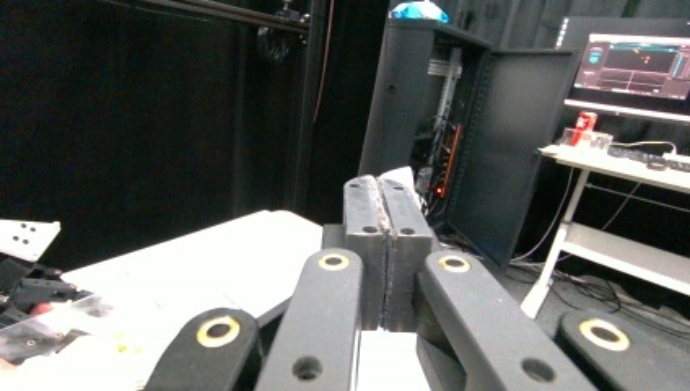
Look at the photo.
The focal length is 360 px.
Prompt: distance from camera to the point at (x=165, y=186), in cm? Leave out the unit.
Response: 130.5

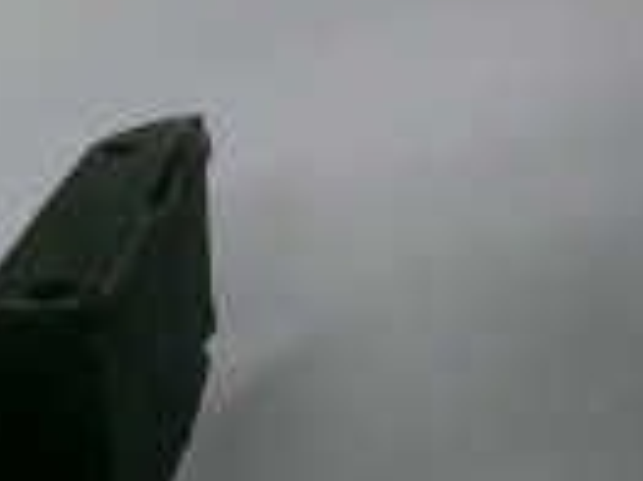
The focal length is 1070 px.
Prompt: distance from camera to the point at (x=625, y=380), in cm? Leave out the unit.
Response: 11.5

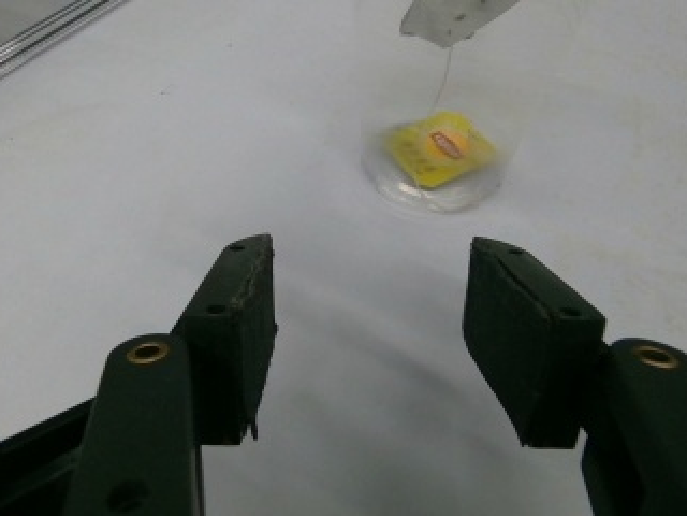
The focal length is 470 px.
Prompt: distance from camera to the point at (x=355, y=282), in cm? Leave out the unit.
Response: 13.5

